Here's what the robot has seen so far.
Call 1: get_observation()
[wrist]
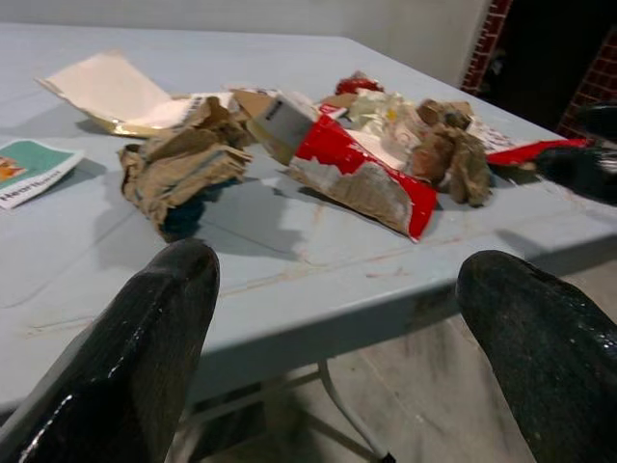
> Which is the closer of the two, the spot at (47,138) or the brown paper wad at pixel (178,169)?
brown paper wad at pixel (178,169)
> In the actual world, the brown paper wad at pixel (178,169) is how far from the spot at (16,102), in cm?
30.1
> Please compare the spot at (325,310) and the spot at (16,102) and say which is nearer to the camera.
spot at (325,310)
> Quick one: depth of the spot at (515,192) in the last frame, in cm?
36.4
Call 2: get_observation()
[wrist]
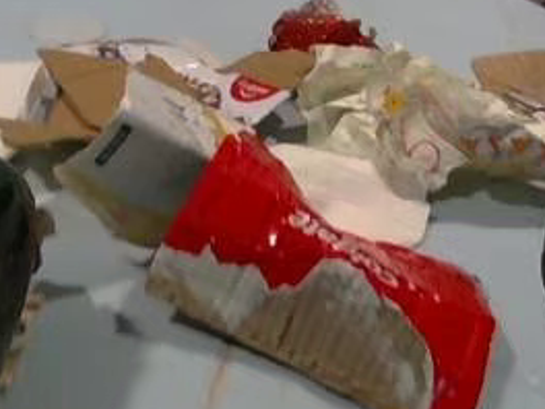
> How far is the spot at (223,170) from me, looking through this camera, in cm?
29.1
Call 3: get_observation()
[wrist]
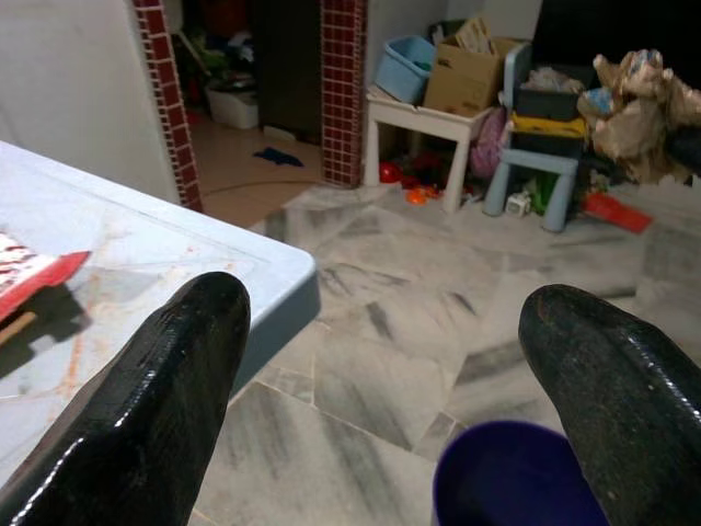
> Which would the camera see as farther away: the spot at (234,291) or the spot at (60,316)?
spot at (60,316)
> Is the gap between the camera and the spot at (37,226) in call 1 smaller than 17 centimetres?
No.
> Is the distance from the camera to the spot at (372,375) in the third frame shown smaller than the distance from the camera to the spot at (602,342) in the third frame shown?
No.
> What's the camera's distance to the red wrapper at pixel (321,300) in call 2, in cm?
27.5
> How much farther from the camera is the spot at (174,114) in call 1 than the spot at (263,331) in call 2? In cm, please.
10.8
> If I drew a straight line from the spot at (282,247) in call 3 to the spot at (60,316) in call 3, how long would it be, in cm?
15.6
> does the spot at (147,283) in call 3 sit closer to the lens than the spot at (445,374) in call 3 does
Yes.
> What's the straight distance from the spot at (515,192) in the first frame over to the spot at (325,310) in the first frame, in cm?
25.2
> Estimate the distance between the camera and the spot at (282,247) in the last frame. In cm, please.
34.9
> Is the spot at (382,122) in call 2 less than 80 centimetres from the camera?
Yes.
